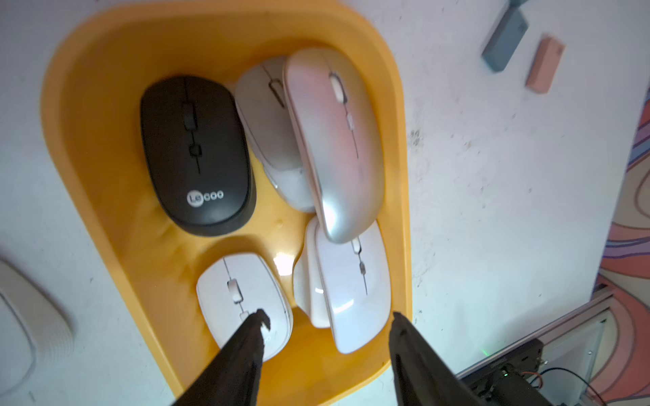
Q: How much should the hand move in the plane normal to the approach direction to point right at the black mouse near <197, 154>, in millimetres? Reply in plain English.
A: Aligning the claw with the black mouse near <197, 154> in the gripper frame takes 78 mm to the left and 48 mm up.
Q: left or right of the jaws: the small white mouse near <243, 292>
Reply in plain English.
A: That's left.
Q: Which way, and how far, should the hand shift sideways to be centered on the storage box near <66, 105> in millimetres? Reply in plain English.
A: It comes to 106 mm to the left.
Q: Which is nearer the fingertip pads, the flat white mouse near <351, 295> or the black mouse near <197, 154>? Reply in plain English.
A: The flat white mouse is the nearer one.
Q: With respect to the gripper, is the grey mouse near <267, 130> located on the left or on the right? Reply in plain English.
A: Looks like left.
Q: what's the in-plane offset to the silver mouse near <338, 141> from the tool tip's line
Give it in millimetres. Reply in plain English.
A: Move the gripper 7 mm to the right and 58 mm up.
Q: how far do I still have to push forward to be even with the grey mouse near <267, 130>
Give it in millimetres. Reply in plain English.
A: 83 mm.
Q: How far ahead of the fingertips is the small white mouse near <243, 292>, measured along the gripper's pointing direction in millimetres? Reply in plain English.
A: About 63 mm.
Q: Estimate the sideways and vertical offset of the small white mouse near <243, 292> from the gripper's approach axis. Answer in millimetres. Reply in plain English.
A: The in-plane displacement from the gripper axis to the small white mouse near <243, 292> amounts to 63 mm to the left and 50 mm down.
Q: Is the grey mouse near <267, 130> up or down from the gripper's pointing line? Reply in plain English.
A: To aim directly at the grey mouse near <267, 130>, the end effector must shift, in its own frame, up.
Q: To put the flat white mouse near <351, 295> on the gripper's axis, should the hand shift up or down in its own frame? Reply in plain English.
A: In the gripper's own frame, pointing straight at the flat white mouse near <351, 295> requires the gripper to move down.
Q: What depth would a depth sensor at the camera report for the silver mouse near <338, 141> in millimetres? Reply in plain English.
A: The silver mouse near <338, 141> sits about 127 mm away.
